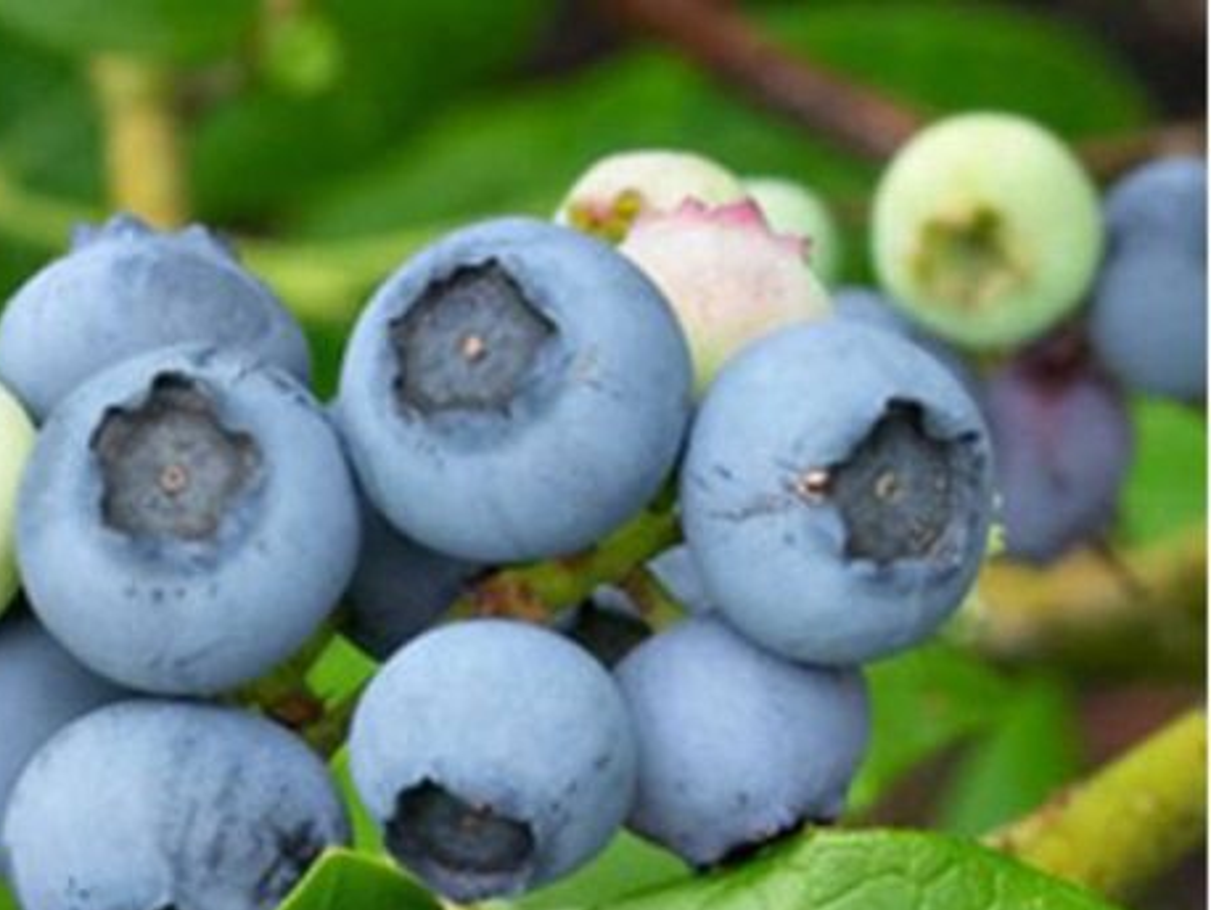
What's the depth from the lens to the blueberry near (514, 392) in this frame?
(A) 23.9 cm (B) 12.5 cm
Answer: A
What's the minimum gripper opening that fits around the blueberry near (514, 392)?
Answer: 1.5 cm.
